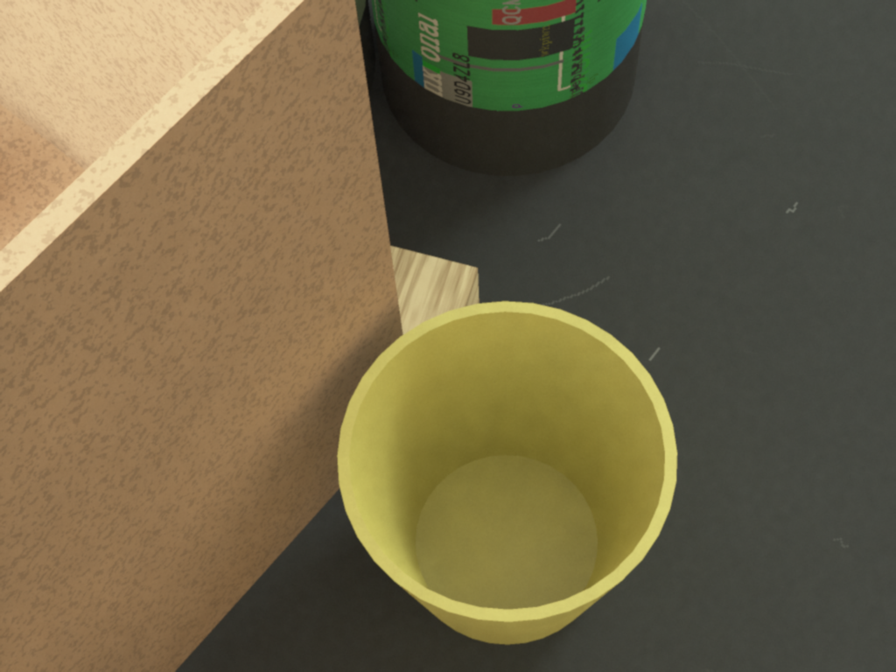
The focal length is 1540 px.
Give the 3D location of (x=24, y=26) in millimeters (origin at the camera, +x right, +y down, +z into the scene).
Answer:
(-120, -88, 438)

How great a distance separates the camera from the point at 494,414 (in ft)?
1.474

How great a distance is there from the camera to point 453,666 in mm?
447

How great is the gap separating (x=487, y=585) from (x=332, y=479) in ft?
0.183

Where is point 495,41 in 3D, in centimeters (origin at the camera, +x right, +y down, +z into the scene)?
(1.4, -8.5, 44.5)

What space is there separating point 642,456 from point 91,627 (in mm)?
148

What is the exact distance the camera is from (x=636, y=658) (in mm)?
447

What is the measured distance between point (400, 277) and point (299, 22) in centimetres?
19.1

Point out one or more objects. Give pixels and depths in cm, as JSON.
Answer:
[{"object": "cup", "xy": [507, 466], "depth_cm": 46.8}]

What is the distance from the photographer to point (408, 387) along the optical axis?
1.369 ft

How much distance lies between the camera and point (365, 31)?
0.504 meters

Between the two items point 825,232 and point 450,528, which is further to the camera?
point 825,232

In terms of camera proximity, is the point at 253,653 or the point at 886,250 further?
the point at 886,250

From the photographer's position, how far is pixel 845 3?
21.21 inches

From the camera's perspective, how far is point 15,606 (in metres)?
0.334

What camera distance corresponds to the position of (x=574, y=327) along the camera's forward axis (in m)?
0.405

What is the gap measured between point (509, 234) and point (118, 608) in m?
0.188
